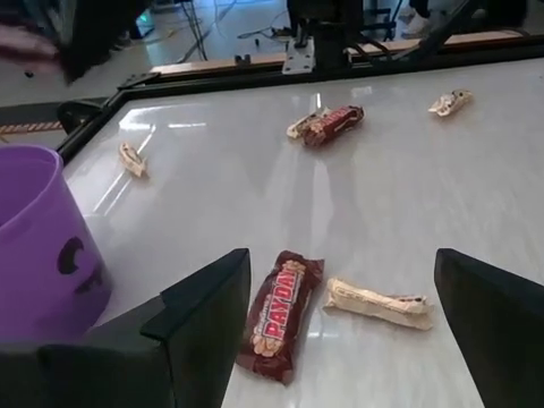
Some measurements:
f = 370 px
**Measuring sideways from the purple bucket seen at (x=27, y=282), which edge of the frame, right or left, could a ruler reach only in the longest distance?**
right

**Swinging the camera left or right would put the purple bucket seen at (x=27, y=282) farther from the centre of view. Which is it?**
right

